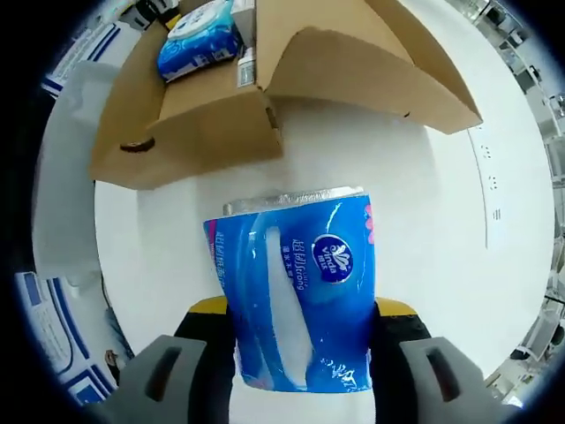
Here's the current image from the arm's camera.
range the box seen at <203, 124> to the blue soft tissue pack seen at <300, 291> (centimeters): 9
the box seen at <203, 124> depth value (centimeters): 8
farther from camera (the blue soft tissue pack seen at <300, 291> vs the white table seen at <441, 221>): white table
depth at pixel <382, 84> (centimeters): 6
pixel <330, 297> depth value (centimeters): 7
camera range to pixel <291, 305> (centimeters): 7
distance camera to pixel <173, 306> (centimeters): 15
